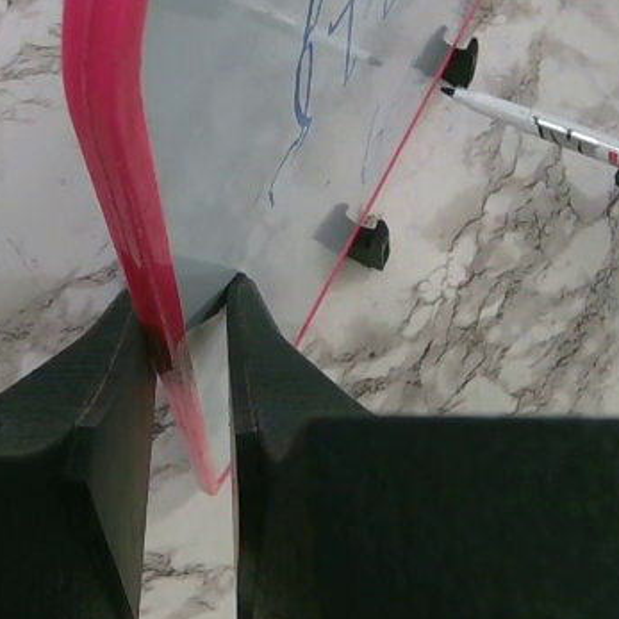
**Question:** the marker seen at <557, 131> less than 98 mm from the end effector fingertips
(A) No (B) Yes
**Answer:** (A)

